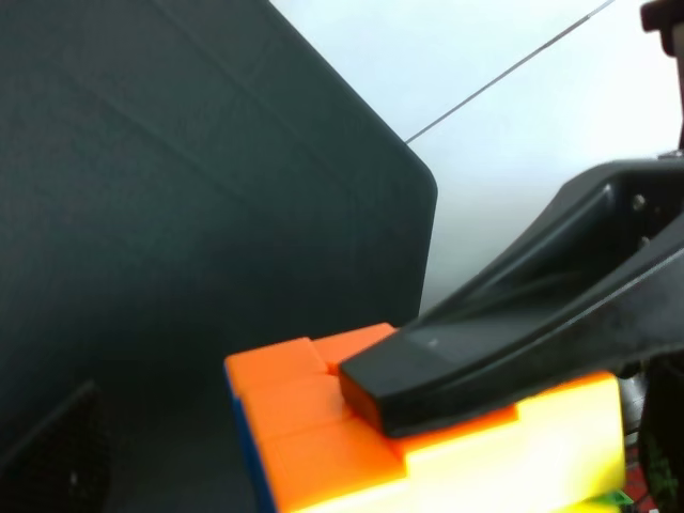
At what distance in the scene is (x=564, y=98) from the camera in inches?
17.26

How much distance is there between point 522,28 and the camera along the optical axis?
0.409 m

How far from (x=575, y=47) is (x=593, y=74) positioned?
0.023 meters

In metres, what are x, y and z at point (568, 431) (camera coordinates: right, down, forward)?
(0.033, 0.025, 0.097)

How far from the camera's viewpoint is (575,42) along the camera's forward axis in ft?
1.348

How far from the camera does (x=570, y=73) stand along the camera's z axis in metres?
0.425

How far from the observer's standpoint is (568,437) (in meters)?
0.097

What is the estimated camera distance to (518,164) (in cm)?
48.3

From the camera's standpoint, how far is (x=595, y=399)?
0.098 metres

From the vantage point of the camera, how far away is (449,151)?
0.483 metres

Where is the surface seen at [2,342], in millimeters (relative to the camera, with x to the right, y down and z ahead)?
(-128, 31, 244)

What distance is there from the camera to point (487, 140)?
18.59 inches

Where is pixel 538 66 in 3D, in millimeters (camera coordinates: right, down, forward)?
(124, -126, 426)
